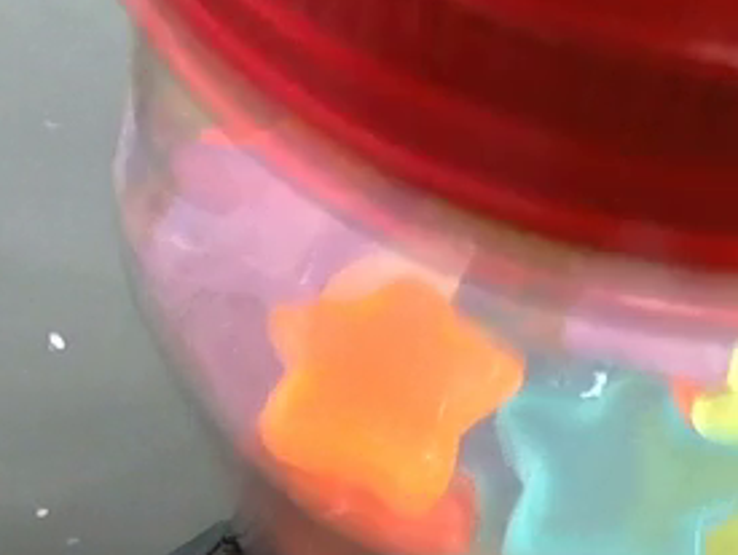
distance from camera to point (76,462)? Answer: Its depth is about 16.2 cm.
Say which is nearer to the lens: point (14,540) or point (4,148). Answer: That would be point (14,540).
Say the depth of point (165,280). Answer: 17.6 cm.
